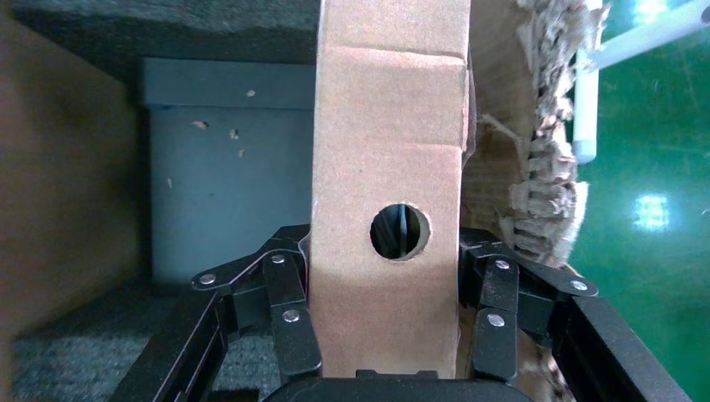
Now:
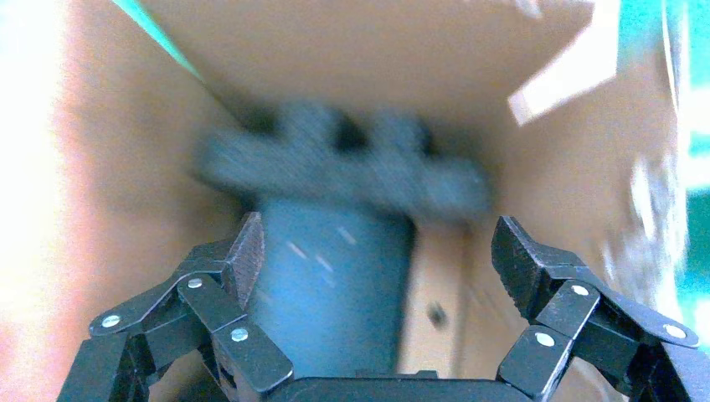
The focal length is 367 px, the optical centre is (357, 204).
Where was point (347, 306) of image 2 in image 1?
[261, 183]
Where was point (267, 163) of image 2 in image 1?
out of view
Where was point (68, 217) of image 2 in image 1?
out of view
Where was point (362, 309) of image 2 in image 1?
[279, 184]
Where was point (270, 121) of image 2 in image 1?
out of view
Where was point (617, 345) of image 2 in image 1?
on the gripper
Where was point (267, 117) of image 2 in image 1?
out of view
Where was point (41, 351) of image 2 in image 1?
out of view
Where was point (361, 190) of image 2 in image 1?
[237, 17]
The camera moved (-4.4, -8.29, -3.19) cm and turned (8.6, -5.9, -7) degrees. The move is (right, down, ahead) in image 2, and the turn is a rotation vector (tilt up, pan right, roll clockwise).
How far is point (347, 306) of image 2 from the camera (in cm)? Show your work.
Same point in image 1: (261, 183)
Lens distortion: small
Corrected for the turn = (261, 183) rotated by (-8.6, 5.9, 7) degrees = (300, 229)
Parallax in y = 229 - 306 = -77 px
Pixels from centre = 229 - 204 = 25 px
Depth = (focal length × move down - pixels from centre × move ahead) / parallax = (367 × (-8.29) - 25 × (-3.19)) / (-77) = (-3042.43 - (-79.75)) / (-77) = -2962.68 / (-77) = 38.5 cm
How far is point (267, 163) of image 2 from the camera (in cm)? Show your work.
Same point in image 1: out of view, so can't triangulate
Depth ≈ 29.1 cm
